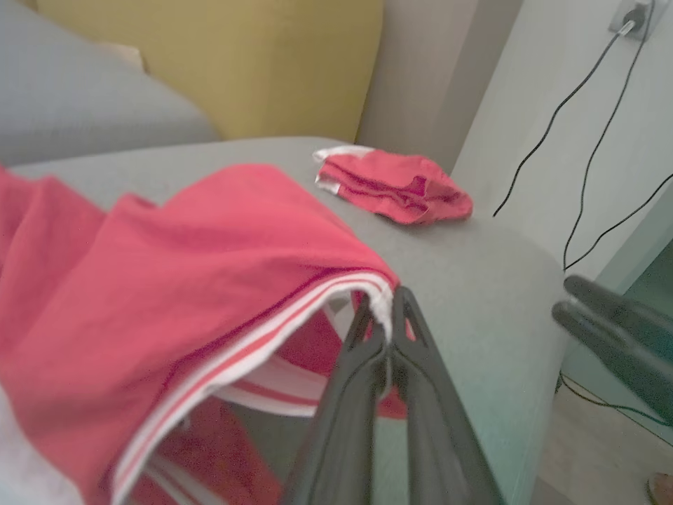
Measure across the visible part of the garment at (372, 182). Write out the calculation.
True size ≈ 19.2 cm
Edges: (318, 174), (471, 199)
Apparent size = sqrt((471 - 318)^2 + (199 - 174)^2) = 155 px
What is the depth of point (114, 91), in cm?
51.7
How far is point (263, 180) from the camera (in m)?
0.148
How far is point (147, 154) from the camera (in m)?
0.360
